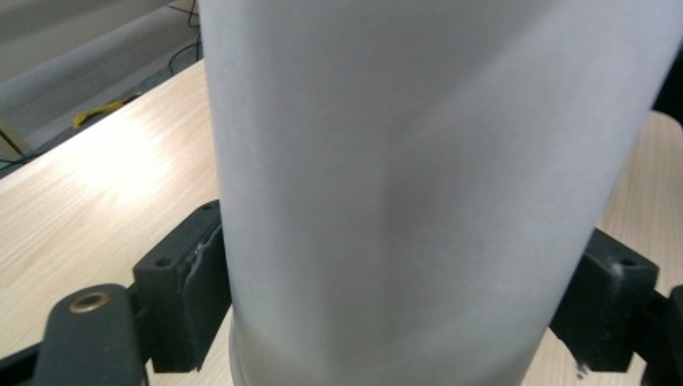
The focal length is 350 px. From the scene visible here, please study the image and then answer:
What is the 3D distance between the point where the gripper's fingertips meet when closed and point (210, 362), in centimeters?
20.6

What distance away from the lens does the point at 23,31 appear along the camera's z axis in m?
1.13

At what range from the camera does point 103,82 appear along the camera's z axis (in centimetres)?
154.4

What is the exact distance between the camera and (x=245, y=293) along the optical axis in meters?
0.07

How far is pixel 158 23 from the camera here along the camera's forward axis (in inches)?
73.84

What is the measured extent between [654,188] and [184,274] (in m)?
0.47

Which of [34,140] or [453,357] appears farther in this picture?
[34,140]

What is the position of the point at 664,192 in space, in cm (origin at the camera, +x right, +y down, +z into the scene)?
(33.6, -0.1, 36.2)

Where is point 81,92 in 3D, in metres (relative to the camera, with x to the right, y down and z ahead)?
(-1.114, -0.432, 1.481)

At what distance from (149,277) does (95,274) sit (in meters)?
0.29

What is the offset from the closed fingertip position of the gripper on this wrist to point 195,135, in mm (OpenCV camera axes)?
(-176, -73, 282)

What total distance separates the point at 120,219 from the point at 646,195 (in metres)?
0.52

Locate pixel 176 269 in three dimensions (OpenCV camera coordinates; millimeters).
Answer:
(-30, 14, 62)

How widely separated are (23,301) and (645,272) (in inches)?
14.68

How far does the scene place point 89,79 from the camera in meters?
1.54

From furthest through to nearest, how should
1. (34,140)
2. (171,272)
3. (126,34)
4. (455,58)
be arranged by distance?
(126,34) > (34,140) > (171,272) > (455,58)

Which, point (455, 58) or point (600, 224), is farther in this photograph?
point (600, 224)

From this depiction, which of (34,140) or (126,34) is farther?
(126,34)

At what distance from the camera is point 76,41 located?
4.178 ft

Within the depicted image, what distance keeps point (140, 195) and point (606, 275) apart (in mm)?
369

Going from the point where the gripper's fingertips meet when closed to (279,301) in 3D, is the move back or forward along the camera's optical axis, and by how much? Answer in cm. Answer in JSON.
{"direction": "back", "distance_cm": 5.1}

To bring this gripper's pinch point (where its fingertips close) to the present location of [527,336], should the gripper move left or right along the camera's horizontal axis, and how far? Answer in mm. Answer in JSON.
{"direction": "right", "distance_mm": 26}

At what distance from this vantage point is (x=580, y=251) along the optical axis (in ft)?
0.21

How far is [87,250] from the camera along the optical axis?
0.30 m

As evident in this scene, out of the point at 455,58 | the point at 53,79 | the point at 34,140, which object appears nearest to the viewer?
the point at 455,58

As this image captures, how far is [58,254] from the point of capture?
296 mm

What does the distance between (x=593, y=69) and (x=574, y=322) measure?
0.177 ft
